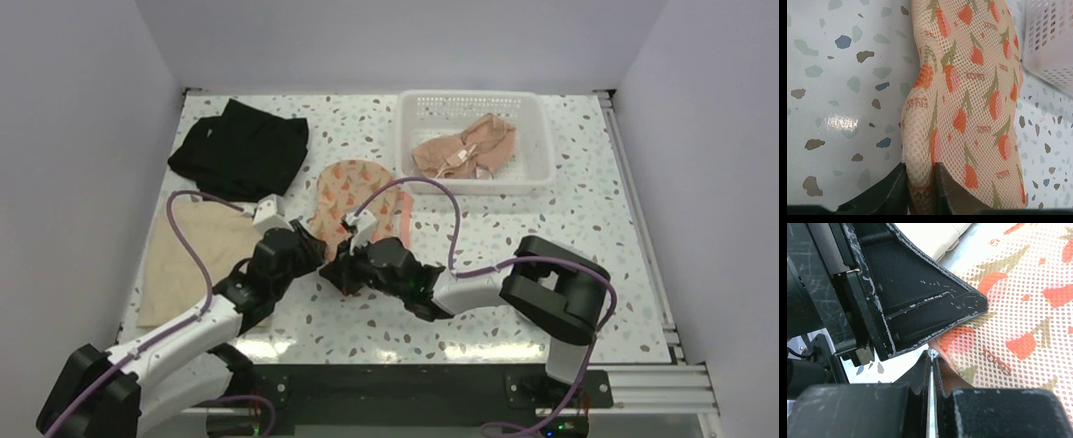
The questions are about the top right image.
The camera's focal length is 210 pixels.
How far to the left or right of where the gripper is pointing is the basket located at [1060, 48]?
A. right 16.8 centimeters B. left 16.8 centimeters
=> A
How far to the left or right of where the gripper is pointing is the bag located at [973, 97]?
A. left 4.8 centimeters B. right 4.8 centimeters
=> B
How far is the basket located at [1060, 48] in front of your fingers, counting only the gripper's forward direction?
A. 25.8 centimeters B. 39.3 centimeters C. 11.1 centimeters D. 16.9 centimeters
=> D
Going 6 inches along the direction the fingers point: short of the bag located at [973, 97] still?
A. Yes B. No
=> B
